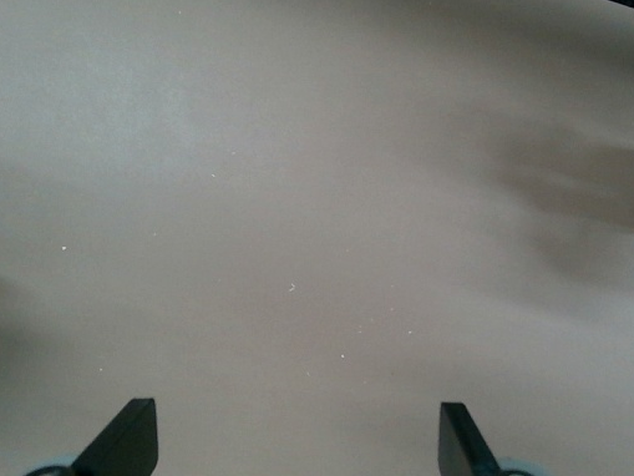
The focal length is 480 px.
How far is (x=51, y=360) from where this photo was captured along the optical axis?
57.1 cm

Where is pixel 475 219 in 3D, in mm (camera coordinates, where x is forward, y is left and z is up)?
(560, -186, 21)

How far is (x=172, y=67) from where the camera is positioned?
55.8 cm

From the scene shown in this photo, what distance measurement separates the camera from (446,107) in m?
0.556

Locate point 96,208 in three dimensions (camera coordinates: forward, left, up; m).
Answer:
(0.565, 0.254, 0.034)

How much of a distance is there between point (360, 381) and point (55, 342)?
1.183 feet

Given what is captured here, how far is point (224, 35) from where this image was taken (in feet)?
1.824

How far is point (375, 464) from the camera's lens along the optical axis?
0.572 metres

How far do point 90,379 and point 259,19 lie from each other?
0.463 metres

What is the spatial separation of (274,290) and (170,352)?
0.467ft

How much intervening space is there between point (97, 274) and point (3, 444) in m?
0.231

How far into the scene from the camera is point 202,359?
1.868ft

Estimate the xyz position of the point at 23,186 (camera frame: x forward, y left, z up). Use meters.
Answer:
(0.565, 0.339, 0.060)

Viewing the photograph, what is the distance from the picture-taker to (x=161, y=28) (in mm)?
557

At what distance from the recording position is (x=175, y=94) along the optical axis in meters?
0.559

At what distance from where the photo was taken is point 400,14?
55.3cm

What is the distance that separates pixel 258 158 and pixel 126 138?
0.154 metres

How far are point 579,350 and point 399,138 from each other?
1.095 feet
